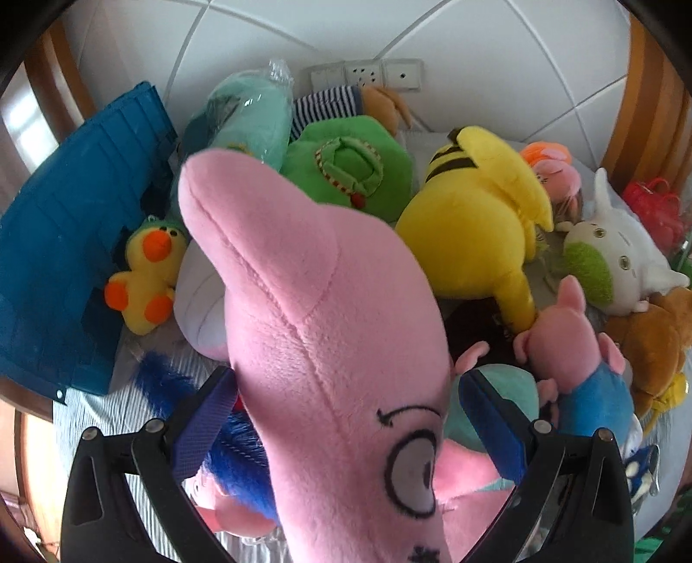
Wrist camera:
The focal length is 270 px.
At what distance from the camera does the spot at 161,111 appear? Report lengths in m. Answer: 0.359 m
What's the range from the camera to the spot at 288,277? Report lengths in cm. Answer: 8.3 cm
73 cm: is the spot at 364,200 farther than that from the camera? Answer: No
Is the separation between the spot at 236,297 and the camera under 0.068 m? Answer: No
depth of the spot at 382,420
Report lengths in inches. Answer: 2.9 in
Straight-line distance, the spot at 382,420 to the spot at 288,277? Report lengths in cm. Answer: 5.3 cm
